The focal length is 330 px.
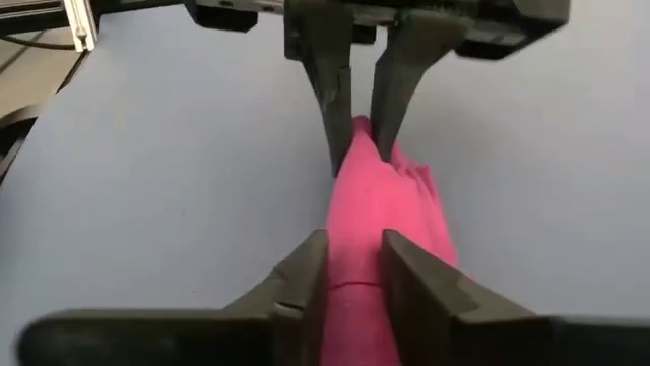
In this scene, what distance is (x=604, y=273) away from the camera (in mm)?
148

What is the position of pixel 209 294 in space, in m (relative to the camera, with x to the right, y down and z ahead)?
(-0.054, 0.050, 0.151)

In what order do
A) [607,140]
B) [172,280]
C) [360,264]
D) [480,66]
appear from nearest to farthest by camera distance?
[360,264], [172,280], [607,140], [480,66]

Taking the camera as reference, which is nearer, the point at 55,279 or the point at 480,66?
the point at 55,279

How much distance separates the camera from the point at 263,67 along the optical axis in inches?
12.59

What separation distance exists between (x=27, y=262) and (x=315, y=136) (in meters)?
0.176

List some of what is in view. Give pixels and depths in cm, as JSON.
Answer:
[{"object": "cloth", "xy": [353, 249], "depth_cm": 10.4}]

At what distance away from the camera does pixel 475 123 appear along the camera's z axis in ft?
0.768

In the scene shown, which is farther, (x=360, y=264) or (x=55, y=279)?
(x=55, y=279)

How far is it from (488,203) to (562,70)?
18.7 cm

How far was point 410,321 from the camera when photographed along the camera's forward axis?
0.079 m

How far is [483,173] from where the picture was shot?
19.8 cm

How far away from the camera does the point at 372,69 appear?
1.023 feet

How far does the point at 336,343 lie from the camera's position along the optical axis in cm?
8.7

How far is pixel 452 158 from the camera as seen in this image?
0.209 m

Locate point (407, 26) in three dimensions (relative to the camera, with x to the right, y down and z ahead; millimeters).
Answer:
(40, -78, 163)

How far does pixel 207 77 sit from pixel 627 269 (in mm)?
329

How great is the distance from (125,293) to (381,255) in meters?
0.124
